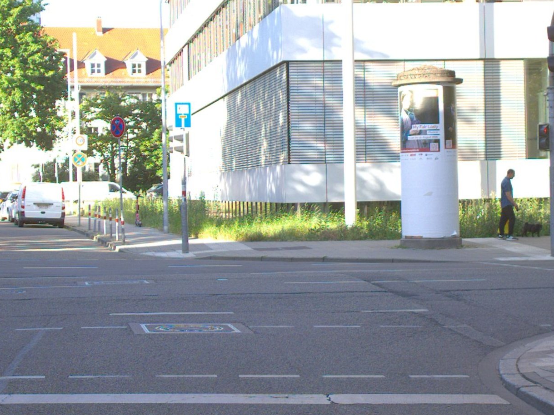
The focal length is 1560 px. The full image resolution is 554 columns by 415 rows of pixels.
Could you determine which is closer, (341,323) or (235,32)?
(341,323)

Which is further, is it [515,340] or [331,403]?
[515,340]

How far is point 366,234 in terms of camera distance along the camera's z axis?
132 feet

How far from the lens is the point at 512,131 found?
47.9m

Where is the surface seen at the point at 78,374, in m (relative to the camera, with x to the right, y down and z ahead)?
(-1.64, 1.37, 12.81)

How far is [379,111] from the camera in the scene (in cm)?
4742

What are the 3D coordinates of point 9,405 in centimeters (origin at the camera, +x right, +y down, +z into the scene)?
(-191, 141, 1110)

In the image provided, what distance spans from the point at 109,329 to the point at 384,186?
31.1m

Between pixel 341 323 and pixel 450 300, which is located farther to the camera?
pixel 450 300

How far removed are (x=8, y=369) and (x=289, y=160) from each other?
36339 mm

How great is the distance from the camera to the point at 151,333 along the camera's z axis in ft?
53.0

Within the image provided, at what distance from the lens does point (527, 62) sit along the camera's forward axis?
4801 cm

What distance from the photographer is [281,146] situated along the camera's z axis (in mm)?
51735

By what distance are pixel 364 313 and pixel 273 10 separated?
1435 inches

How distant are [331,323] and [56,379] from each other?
534 cm

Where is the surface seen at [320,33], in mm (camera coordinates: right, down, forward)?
(1302, -5217, 46985)

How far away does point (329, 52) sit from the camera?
47.0m

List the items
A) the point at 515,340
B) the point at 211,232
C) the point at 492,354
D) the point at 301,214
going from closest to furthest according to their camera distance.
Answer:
the point at 492,354 < the point at 515,340 < the point at 211,232 < the point at 301,214

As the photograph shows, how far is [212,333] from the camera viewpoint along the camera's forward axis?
1623 cm

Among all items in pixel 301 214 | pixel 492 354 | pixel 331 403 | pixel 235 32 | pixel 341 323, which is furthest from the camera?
pixel 235 32

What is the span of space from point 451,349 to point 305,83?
106 feet

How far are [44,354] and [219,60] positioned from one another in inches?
2282

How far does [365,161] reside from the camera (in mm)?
43270
